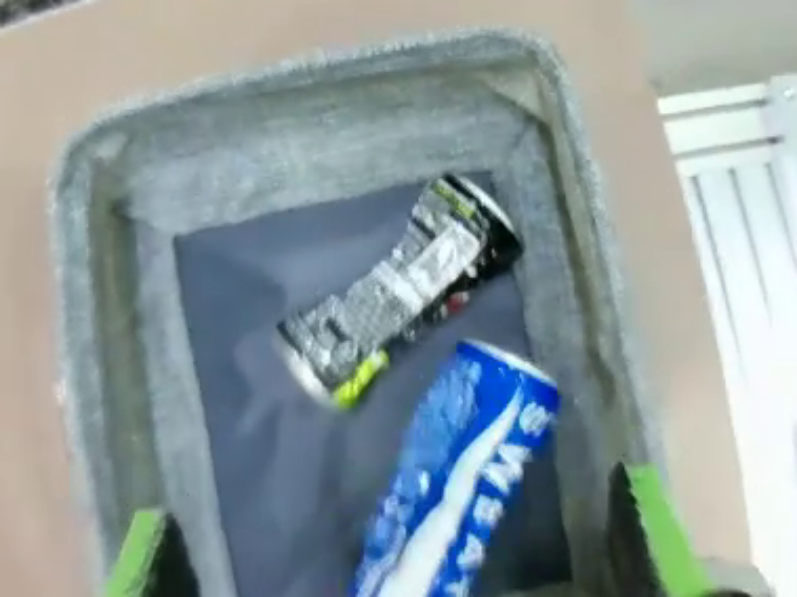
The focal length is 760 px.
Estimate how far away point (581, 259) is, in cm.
30.6
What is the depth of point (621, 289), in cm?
27.2
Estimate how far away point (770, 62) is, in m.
1.194
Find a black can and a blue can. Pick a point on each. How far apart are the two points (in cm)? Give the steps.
Black can: at (385, 297), depth ~ 32.2 cm
Blue can: at (457, 482), depth ~ 30.4 cm
Gap across the image ~ 8.1 cm
Depth gap = 32.2 - 30.4 = 1.8 cm
Straight-line distance = sqrt(gap across the image**2 + depth gap**2) = sqrt(8.1**2 + 1.8**2) = 8.3 cm
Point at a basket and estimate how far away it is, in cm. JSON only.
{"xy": [316, 89], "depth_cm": 32.6}
